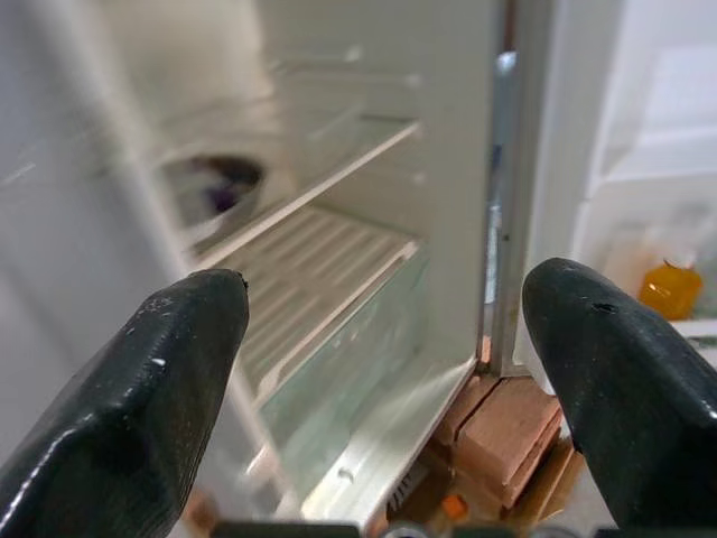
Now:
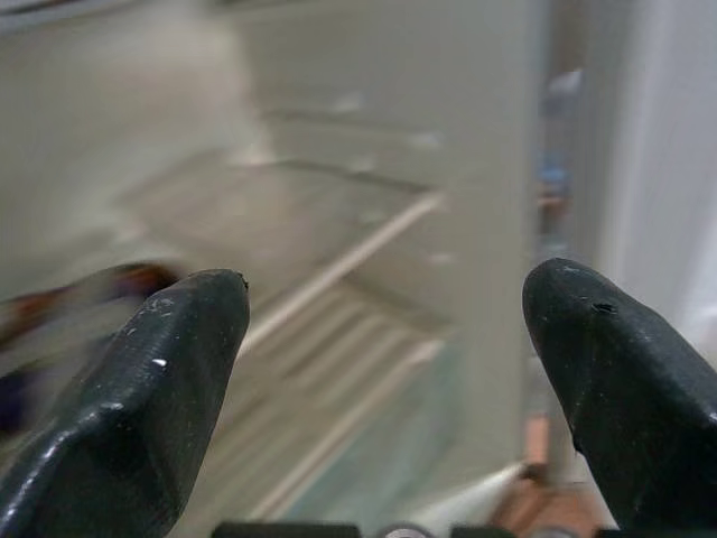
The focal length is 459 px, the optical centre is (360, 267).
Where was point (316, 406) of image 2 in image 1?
[334, 282]
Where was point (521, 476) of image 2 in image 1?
[474, 372]
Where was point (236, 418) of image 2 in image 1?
[270, 293]
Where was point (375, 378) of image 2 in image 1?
[378, 264]
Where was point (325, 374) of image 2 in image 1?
[337, 264]
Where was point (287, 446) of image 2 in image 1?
[317, 306]
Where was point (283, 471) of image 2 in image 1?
[318, 320]
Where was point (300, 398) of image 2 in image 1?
[321, 278]
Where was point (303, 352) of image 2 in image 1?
[315, 251]
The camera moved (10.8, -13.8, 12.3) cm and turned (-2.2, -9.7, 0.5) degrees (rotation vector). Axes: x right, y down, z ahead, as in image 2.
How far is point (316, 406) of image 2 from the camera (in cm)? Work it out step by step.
Same point in image 1: (334, 282)
Lens distortion: small
Without the rotation = (334, 282) rotated by (2.2, 9.7, -0.5) degrees = (412, 264)
Parallax in y = 264 - 406 = -142 px
Pixels from centre = 264 - 267 = -3 px
Depth = (focal length * move down - pixels from centre * move ahead) / parallax = (459 * (-13.8) - (-3) * 12.3) / (-142) = (-6334.2 - (-36.9)) / (-142) = -6297.3 / (-142) = 44.3 cm
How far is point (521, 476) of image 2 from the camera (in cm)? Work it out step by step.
Same point in image 1: (474, 372)
Lens distortion: small
Without the rotation = (474, 372) rotated by (2.2, 9.7, -0.5) degrees = (561, 358)
Parallax in y = 358 - 476 = -118 px
Pixels from centre = 358 - 267 = 91 px
Depth = (focal length * move down - pixels from centre * move ahead) / parallax = (459 * (-13.8) - 91 * 12.3) / (-118) = (-6334.2 - 1119.3) / (-118) = -7453.5 / (-118) = 63.2 cm
